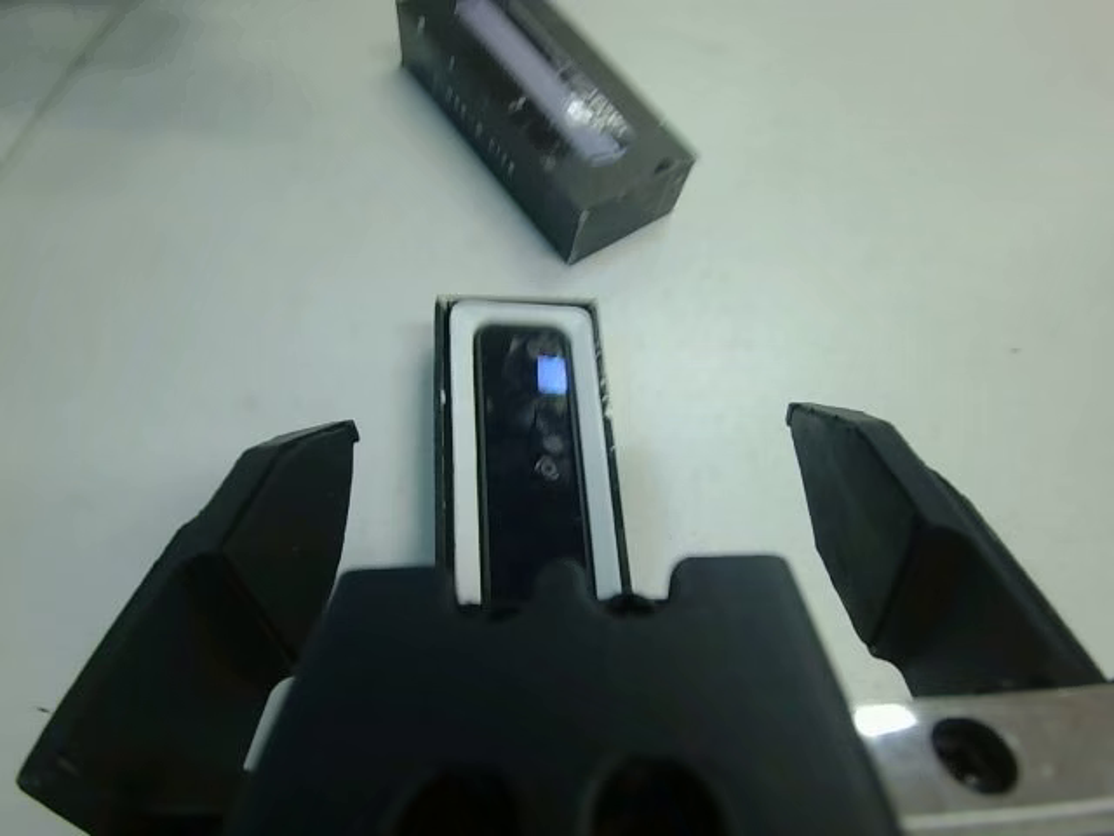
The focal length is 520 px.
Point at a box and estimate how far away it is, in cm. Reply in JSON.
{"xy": [570, 140], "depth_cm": 18.0}
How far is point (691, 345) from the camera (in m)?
0.190
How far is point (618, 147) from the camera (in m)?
0.183
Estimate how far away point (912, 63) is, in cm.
27.8
